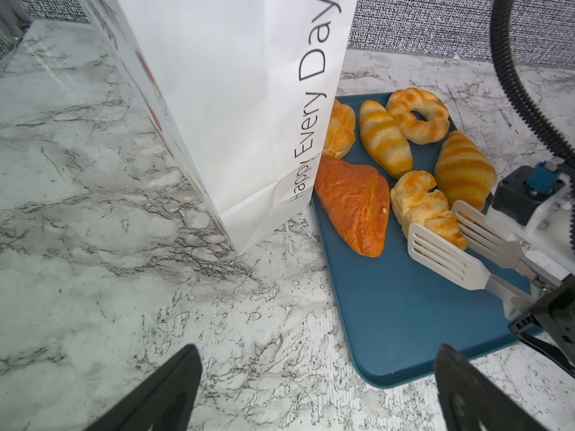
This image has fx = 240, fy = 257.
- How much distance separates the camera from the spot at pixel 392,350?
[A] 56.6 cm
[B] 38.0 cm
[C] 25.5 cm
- [C] 25.5 cm
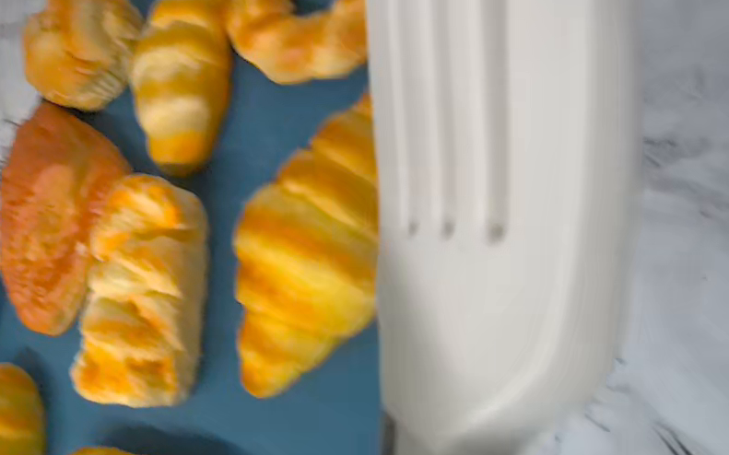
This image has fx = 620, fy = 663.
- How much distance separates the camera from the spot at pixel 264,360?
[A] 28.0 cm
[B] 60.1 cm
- [A] 28.0 cm
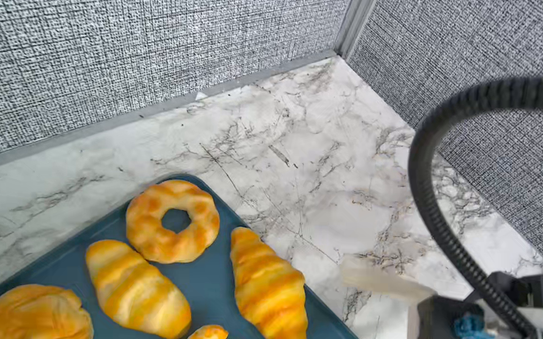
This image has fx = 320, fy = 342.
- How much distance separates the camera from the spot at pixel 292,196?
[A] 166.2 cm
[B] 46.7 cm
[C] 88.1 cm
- [B] 46.7 cm
